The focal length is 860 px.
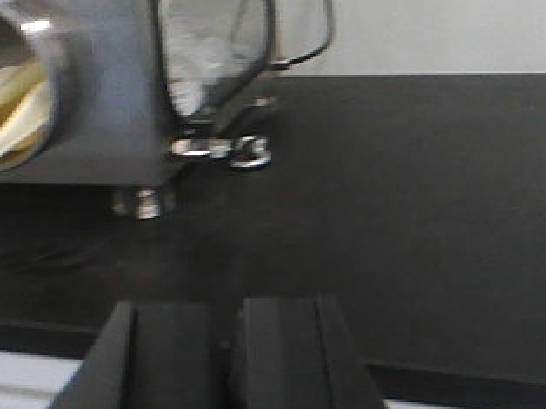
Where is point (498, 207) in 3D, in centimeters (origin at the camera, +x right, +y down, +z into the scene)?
(18.2, 0.2, 71.3)

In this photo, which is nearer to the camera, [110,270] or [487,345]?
[487,345]

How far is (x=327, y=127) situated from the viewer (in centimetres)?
95.9

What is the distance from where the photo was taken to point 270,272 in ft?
2.036

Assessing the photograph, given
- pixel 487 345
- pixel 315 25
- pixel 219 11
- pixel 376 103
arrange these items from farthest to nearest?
pixel 315 25, pixel 376 103, pixel 219 11, pixel 487 345

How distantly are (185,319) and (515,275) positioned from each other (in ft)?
1.685

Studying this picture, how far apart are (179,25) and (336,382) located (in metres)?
0.777

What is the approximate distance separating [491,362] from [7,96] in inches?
16.71

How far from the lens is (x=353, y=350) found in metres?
0.108

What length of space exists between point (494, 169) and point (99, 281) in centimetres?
38.4

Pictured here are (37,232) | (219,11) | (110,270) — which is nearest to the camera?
(110,270)

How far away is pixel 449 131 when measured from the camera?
91.6 cm

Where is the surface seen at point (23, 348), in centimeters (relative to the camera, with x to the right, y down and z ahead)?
(-16.9, 9.7, 58.2)

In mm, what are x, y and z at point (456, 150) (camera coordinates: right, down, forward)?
(180, -54, 858)

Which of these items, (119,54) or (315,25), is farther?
(315,25)

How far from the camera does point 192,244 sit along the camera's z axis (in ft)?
2.211

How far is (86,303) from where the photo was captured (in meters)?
0.591

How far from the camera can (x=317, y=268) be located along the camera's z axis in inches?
24.53

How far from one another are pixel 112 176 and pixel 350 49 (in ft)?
1.941

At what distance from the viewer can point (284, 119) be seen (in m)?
1.004

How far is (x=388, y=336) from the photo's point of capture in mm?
530

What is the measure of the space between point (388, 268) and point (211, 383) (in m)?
0.523
